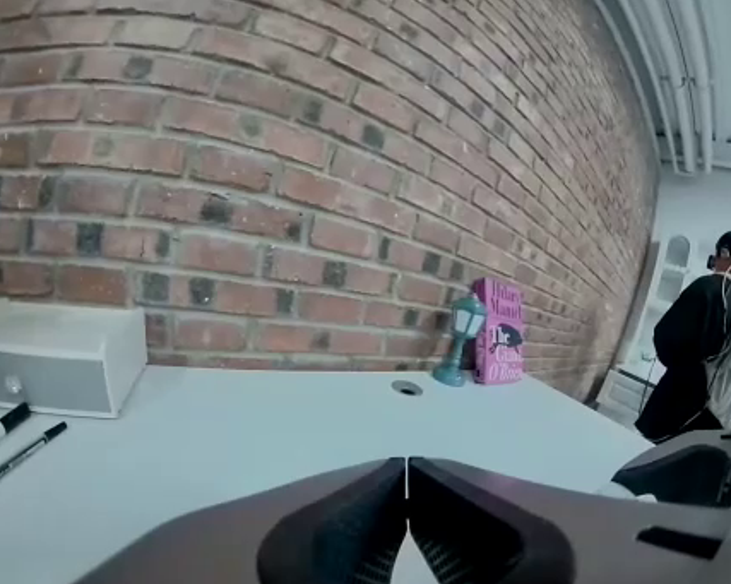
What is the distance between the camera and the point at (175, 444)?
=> The distance from the camera to the point at (175, 444) is 19.9 centimetres.
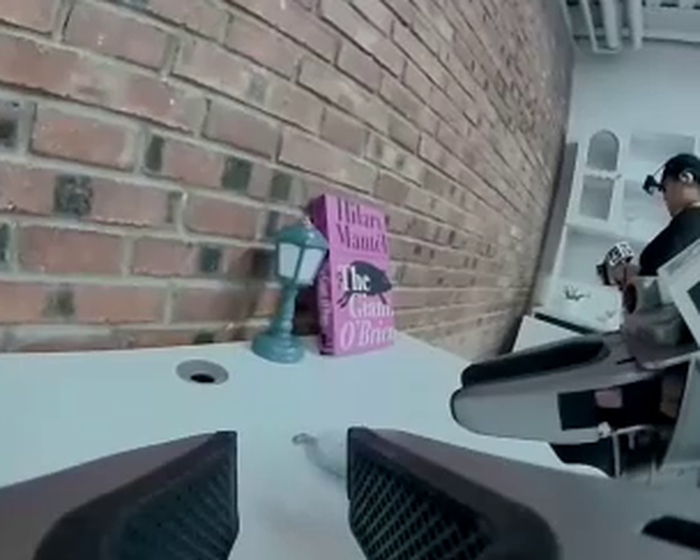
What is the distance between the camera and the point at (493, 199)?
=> The distance from the camera to the point at (493, 199) is 120.8 centimetres.
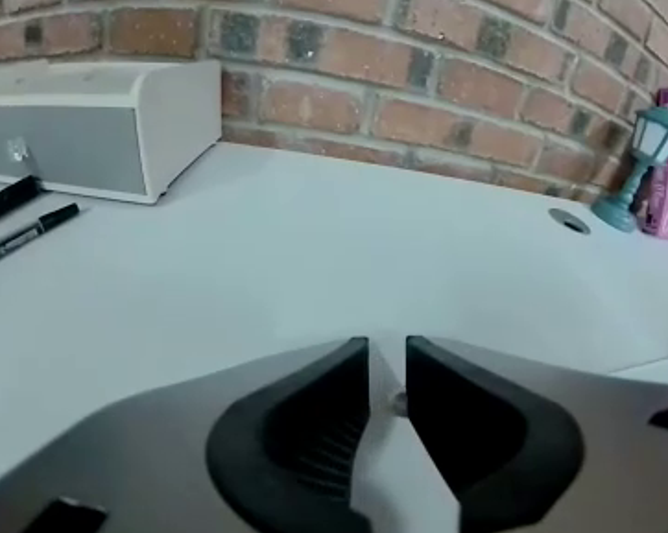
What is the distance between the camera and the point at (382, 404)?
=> The distance from the camera to the point at (382, 404) is 12.5 centimetres.
